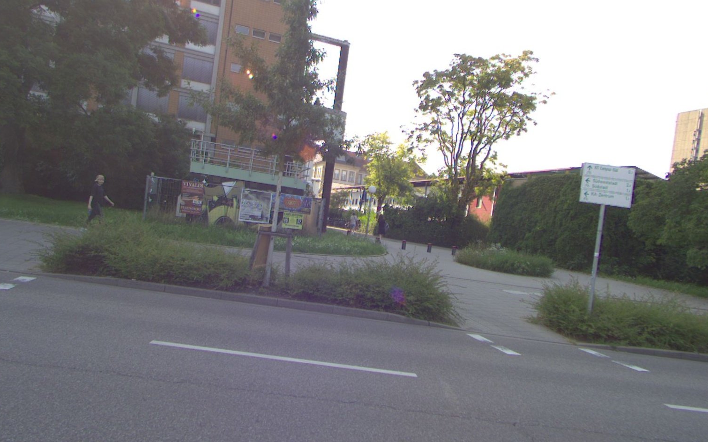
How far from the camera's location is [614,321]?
9.27 m

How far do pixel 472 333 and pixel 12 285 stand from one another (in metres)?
7.60

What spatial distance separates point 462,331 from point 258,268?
4.07 metres

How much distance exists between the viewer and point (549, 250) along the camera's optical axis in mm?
30183

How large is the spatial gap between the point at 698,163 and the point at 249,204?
2086 centimetres

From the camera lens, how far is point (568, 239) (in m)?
28.0

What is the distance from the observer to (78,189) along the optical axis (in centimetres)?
2646

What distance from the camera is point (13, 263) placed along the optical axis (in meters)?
8.57

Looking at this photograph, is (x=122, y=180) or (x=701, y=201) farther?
(x=122, y=180)

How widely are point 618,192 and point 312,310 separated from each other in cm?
640

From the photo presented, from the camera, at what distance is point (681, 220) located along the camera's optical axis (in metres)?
20.0

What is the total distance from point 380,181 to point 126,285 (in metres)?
42.2

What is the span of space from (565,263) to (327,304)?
23.9 metres

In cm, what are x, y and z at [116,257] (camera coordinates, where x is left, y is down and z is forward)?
(430, 64, 817)

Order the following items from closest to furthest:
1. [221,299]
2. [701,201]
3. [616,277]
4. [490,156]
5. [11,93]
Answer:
1. [221,299]
2. [11,93]
3. [701,201]
4. [616,277]
5. [490,156]

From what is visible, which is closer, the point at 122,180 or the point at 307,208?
the point at 307,208

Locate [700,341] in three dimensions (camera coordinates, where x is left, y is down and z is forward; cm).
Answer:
(-674, 227, 929)

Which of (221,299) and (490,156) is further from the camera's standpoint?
(490,156)

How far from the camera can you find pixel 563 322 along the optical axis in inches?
364

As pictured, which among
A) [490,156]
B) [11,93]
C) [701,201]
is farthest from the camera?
[490,156]

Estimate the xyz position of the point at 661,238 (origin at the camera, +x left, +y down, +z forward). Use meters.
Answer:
(-14.67, 0.79, 22.78)

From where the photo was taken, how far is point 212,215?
60.9 feet

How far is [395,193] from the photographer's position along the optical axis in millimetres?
51264
